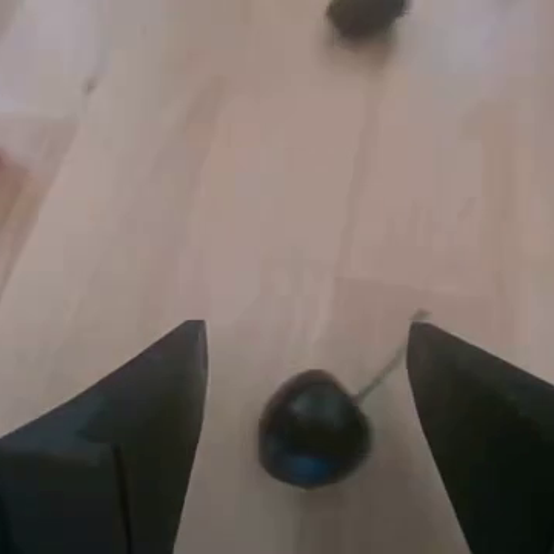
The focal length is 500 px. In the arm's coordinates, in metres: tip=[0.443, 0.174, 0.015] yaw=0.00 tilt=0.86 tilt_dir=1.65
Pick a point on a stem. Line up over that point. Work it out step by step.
Stem: at (382, 374)
Spot straight below the gripper: (311, 367)
Gap right in the picture ≈ 0.017 m
Gap up in the picture ≈ 0.002 m
Picture right, in the arm's axes = (cos(yaw), sin(yaw)) = (cos(0.00), sin(0.00)) = (1.000, 0.000)
Picture up, in the arm's axes = (-sin(yaw), cos(yaw)) = (0.000, 1.000)
Move = gap right × picture right + gap up × picture up = 0.017 × (1.000, 0.000) + 0.002 × (0.000, 1.000) = (0.017, 0.002) m
New position = tip + move = (0.443, 0.174) + (0.017, 0.002) = (0.460, 0.176) m
Distance to move = √(0.017² + 0.002²) = 0.017 m
Lined up already (within 0.02 m)? 0.017 < 0.02, so yes
